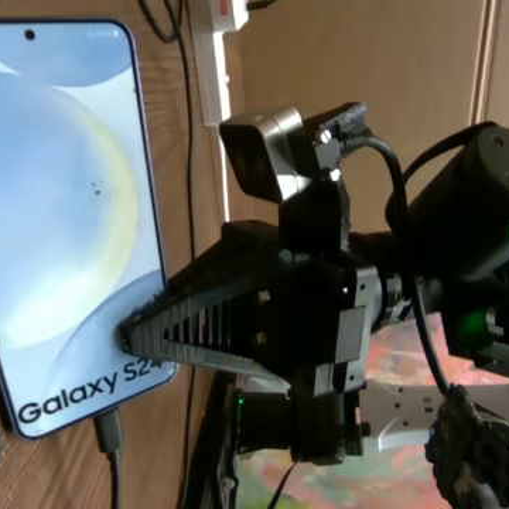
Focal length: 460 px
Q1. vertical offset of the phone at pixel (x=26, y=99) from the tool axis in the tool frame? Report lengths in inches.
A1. 2.0 in up

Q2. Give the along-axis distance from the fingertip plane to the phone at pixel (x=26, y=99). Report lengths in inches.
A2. 3.8 in

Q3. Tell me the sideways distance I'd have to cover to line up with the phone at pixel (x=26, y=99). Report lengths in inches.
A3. 2.7 in to the left

